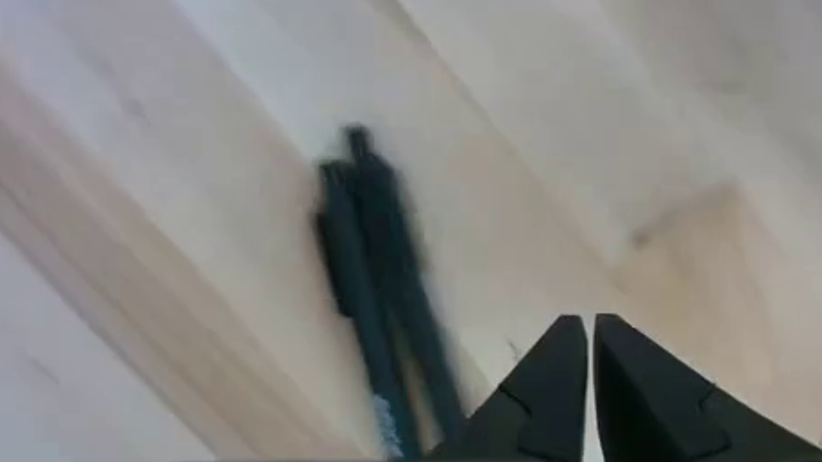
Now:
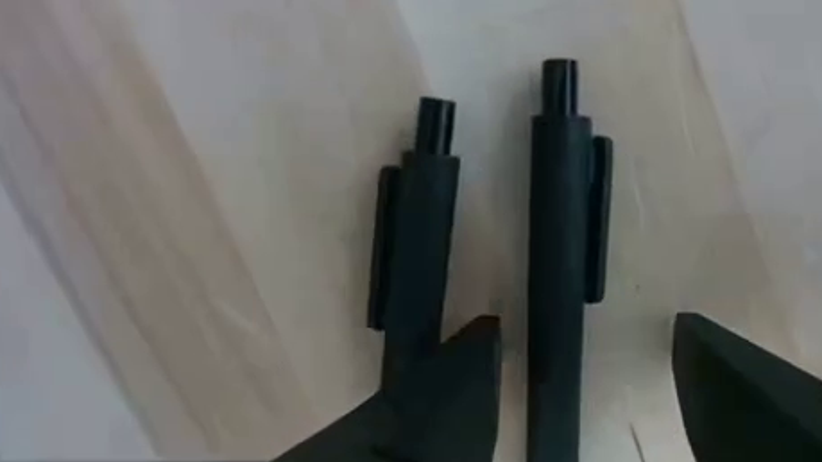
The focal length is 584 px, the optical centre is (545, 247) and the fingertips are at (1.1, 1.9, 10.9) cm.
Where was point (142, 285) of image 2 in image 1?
[181, 353]
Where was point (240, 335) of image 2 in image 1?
[243, 356]
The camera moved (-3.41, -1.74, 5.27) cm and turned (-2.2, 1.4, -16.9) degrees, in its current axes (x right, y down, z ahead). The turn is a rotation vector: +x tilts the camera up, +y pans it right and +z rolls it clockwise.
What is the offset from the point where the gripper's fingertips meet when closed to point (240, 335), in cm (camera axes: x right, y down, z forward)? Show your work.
Match in image 1: (243, 356)
Lens distortion: small
Without the rotation = (243, 356) rotated by (2.2, -1.4, 16.9) degrees = (210, 239)
Disparity in y = 239 − 335 = -96 px
Pixels from centre = 239 − 247 = -8 px
Depth = (focal length × move down − pixels from centre × move ahead) ÷ disparity = (584 × (-1.74) − (-8) × 5.27) ÷ (-96) = (-1016.16 − (-42.16)) ÷ (-96) = -974 ÷ (-96) = 10.1 cm
Right of the camera = (x − centre x) × depth ÷ focal length = (240 − 545) × 10.1 ÷ 584 = -5.3 cm
Down from the camera = (y − centre y) × depth ÷ focal length = (335 − 247) × 10.1 ÷ 584 = 1.5 cm
From the fingertips = (right, down, depth) − fingertips = (-5.3, 1.5, 10.1) − (1.1, 1.9, 10.9) = (-6.4, -0.4, -0.8) cm
Between the fingers? no
